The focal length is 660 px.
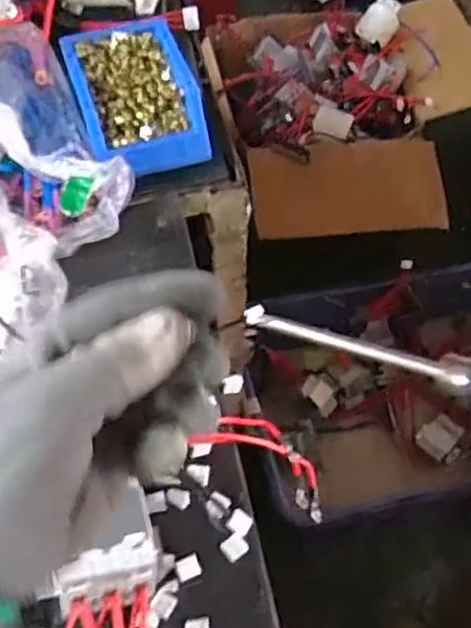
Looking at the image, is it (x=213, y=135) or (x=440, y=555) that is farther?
(x=440, y=555)

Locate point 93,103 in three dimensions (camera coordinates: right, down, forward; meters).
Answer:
(-0.130, -0.193, 0.607)

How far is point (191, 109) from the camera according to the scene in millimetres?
617

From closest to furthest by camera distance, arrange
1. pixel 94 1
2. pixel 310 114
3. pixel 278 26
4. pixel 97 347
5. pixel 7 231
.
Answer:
pixel 97 347, pixel 7 231, pixel 94 1, pixel 310 114, pixel 278 26

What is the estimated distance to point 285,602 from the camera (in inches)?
44.93

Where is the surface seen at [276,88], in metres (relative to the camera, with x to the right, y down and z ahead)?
(0.091, -0.508, 1.502)

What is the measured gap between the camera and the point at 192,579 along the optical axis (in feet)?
1.436

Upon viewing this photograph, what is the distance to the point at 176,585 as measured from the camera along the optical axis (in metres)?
0.437

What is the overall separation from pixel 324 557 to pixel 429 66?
1.033m

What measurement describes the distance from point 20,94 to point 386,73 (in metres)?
0.965

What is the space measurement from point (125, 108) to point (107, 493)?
443mm

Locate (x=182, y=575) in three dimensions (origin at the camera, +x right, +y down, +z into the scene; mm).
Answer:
(-35, 174, 436)

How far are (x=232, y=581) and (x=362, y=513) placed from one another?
77.8 centimetres

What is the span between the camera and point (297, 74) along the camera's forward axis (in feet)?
4.918

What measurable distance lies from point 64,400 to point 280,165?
1.143 m

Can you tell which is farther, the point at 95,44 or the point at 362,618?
the point at 362,618

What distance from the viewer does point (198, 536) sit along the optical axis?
0.450 metres

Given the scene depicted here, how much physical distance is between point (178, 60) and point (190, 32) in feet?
0.404

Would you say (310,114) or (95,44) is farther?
(310,114)

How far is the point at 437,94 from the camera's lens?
1448mm

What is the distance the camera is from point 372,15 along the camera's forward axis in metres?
1.457

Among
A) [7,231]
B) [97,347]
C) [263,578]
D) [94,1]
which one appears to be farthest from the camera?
[94,1]

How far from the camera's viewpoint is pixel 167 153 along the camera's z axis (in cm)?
61.4
